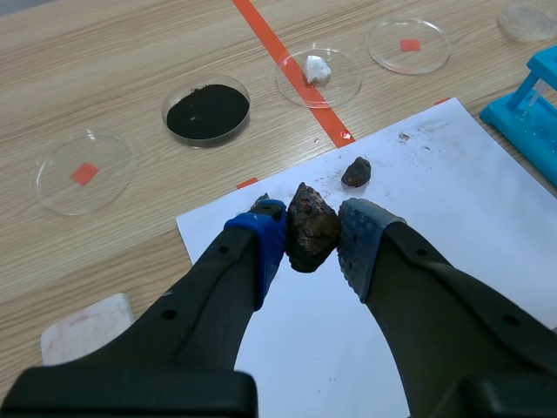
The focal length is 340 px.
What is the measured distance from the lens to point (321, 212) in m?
0.123

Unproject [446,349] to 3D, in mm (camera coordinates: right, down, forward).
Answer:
(38, 31, 78)

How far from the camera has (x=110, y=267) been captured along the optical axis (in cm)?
27.4

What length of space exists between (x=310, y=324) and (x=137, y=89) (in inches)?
11.84

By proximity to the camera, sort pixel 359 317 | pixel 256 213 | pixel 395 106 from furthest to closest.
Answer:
1. pixel 395 106
2. pixel 359 317
3. pixel 256 213

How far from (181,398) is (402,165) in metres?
0.298

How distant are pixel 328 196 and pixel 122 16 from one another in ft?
1.175

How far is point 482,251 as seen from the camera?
0.269m

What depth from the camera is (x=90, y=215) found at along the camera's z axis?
0.972 ft

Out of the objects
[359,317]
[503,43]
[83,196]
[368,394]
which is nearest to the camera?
[368,394]

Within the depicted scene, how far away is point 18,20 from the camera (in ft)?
1.399

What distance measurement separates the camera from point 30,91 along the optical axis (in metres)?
0.368

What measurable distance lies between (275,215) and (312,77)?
0.891 feet

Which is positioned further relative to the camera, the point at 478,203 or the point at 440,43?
the point at 440,43

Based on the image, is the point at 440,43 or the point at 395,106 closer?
the point at 395,106

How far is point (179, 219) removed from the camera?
291mm

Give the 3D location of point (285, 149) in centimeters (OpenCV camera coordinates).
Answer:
(0.3, -6.2, 32.2)

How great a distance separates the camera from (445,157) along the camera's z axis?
0.312 m

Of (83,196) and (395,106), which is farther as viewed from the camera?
(395,106)

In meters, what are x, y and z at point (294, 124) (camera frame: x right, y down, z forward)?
(0.013, -0.088, 0.335)

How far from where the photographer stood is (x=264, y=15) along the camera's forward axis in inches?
16.44

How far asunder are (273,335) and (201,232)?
0.102 m

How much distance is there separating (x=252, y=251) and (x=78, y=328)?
7.90 inches
